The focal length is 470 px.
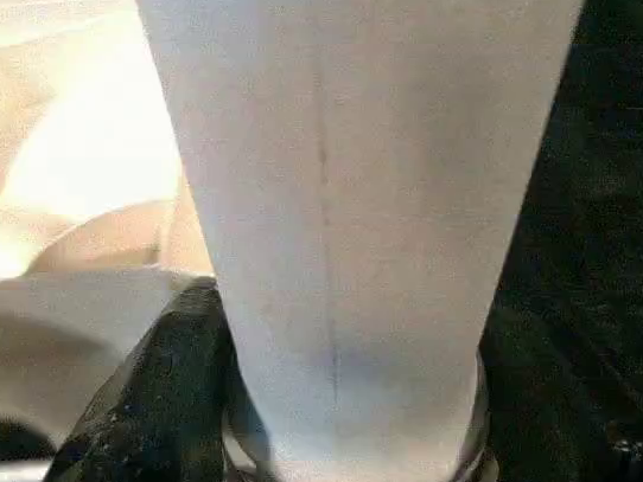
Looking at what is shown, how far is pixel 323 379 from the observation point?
69 millimetres

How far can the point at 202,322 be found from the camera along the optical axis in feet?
0.255

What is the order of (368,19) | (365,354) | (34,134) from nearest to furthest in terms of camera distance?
(368,19) → (365,354) → (34,134)

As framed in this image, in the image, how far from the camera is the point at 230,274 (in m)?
0.064

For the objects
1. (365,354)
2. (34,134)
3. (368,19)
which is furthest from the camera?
(34,134)

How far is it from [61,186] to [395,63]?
23.3cm

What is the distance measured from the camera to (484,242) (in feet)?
0.198

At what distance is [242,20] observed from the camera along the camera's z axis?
1.82 inches

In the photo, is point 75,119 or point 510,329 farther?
point 75,119

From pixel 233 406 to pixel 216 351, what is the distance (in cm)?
1.2

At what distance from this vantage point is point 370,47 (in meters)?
0.047

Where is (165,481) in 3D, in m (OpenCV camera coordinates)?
(-0.021, 0.032, 0.060)

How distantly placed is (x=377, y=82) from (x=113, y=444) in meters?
0.053

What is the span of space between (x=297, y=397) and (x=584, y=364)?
0.142 feet

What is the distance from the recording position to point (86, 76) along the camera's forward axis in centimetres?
23.1

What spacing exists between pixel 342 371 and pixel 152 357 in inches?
1.13

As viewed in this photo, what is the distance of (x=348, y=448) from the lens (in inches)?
3.02

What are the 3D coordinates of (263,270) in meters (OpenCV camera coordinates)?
(-0.008, 0.004, 0.061)

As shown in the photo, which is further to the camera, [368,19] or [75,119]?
[75,119]

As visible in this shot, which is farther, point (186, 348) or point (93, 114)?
point (93, 114)

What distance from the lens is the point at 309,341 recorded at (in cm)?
6.5

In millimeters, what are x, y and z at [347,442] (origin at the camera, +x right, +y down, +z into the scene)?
(4, 33, 76)
